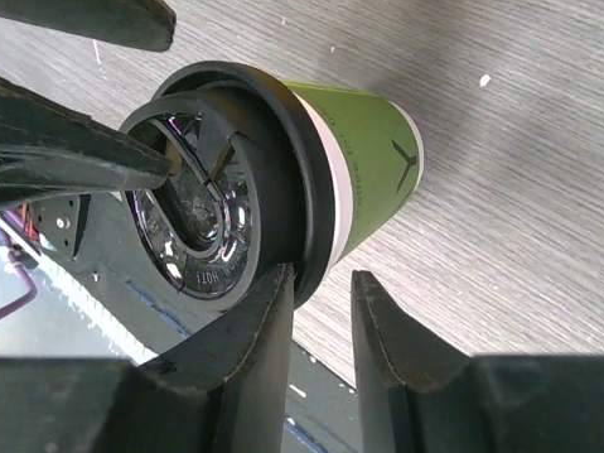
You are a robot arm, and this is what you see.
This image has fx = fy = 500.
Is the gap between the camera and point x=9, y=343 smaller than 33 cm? No.
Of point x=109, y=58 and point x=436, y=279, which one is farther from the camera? point x=109, y=58
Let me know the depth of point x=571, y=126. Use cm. Point x=571, y=126 sits about 19.8 cm away.
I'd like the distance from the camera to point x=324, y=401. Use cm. I'd say 31.6 cm.
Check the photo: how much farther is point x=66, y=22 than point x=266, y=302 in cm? Roughly 3.0 cm.
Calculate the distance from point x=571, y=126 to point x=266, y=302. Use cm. Just about 15.9 cm.
